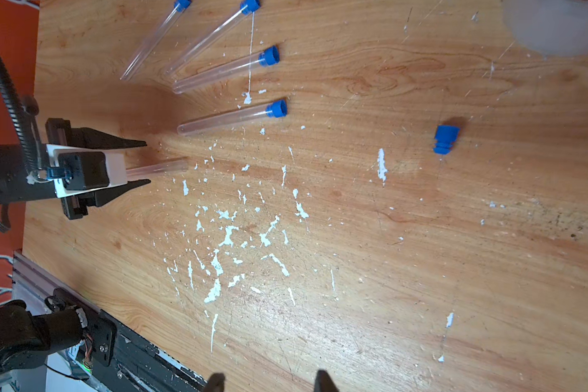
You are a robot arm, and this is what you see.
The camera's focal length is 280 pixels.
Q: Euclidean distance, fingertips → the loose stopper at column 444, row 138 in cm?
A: 23.0 centimetres
